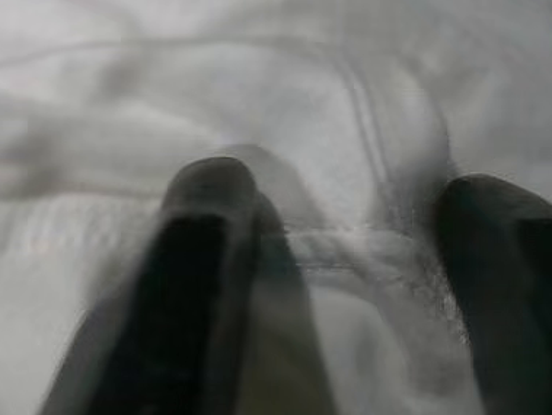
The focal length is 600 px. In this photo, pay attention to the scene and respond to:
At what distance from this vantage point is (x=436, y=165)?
105 millimetres

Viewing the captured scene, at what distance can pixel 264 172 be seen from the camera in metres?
0.10

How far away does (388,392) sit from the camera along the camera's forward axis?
0.10 m

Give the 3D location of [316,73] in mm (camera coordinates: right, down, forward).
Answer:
(8, -25, 109)

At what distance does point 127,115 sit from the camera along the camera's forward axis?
0.11 metres

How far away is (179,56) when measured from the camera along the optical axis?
0.12m

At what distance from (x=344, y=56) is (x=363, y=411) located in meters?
0.06

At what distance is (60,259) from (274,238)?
3.4cm

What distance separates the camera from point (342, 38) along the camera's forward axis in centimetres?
11.7

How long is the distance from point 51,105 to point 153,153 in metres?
0.02

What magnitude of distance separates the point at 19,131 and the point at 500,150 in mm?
93

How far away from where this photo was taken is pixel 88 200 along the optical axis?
10.3cm

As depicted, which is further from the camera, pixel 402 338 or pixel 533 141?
pixel 533 141

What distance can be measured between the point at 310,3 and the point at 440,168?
0.04 meters

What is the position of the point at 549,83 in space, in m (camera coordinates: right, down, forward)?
(0.062, -0.028, 0.128)

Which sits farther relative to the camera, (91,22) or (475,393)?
(91,22)

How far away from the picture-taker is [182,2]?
12.1 centimetres

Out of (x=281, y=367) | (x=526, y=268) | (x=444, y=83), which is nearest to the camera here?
(x=526, y=268)

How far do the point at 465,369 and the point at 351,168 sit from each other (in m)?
0.04

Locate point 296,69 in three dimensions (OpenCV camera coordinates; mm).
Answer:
(4, -26, 111)

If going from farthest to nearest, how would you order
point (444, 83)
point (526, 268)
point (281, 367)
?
point (444, 83)
point (281, 367)
point (526, 268)

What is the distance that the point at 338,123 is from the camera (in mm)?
104
